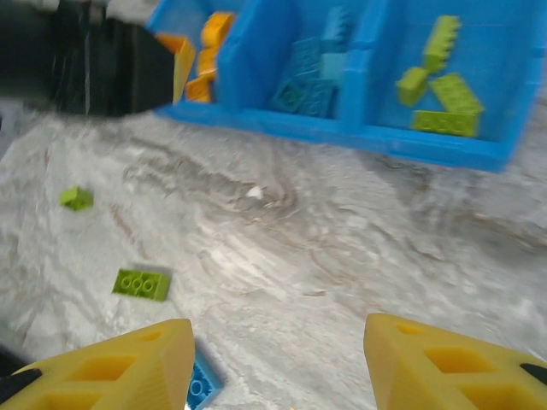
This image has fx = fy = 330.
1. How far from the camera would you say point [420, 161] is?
0.354 metres
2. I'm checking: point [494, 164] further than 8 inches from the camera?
yes
